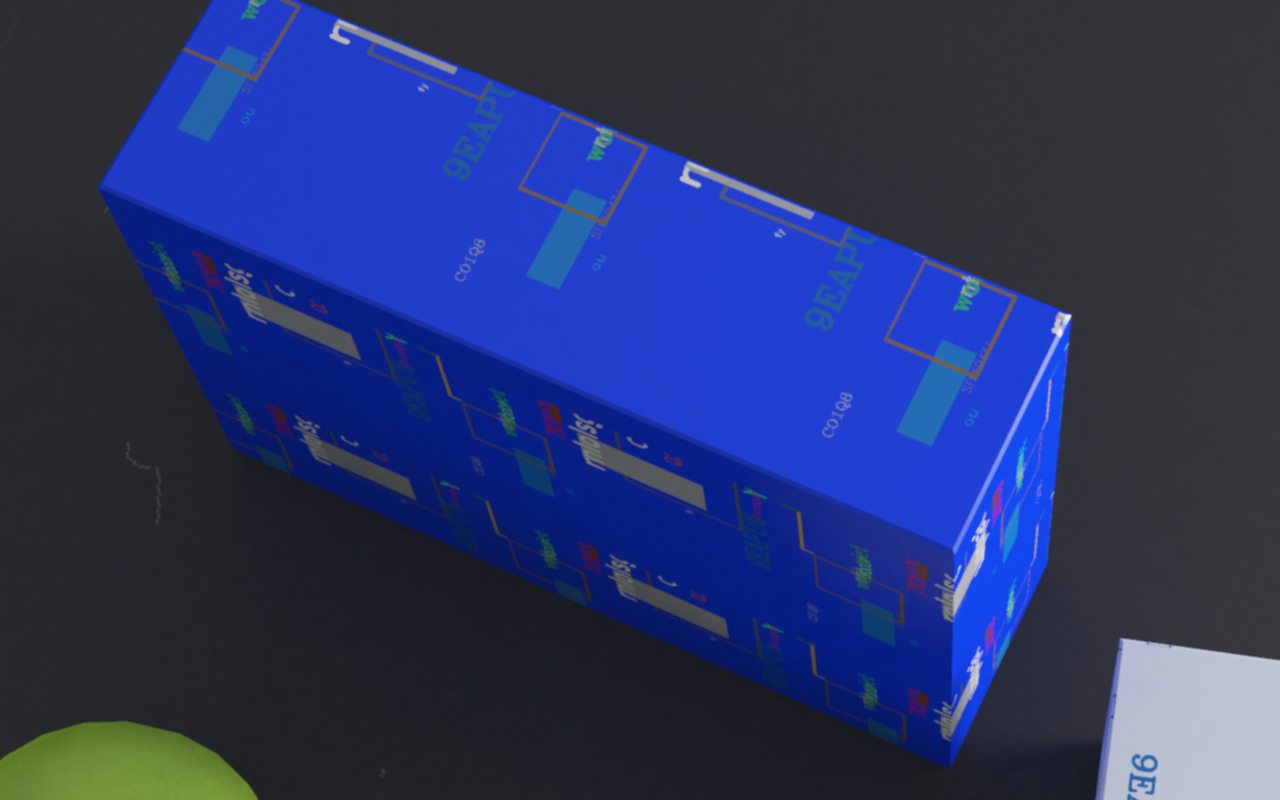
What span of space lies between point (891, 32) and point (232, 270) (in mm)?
239

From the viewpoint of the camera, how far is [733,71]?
87.7 centimetres

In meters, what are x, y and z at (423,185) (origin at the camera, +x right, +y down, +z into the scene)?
(-0.047, -0.046, 0.699)

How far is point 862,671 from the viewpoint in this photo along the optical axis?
2.485ft

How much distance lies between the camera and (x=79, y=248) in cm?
87.2

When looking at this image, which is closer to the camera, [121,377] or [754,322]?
[754,322]

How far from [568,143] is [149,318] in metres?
0.202

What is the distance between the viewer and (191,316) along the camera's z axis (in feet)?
2.487

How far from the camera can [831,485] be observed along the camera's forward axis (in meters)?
0.664

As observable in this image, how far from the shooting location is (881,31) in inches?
34.57

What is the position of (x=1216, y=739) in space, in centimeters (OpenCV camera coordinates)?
(12.7, 7.5, 71.3)

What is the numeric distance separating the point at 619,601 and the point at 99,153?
0.202 m

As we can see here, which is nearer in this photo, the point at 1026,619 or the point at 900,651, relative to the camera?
the point at 900,651

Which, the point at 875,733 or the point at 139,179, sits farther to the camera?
the point at 875,733

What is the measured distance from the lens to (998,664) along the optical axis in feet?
2.634

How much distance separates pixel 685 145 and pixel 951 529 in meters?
0.237

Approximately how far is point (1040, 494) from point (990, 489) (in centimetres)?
8.2

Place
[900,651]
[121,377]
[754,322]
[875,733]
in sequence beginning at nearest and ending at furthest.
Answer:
[754,322]
[900,651]
[875,733]
[121,377]

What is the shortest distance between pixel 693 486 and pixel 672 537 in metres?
0.041

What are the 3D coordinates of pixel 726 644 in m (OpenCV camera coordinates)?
(0.021, 0.060, 0.790)

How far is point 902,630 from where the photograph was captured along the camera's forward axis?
2.349ft

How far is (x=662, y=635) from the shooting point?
2.657 feet

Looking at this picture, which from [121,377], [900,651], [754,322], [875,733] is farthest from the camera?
[121,377]
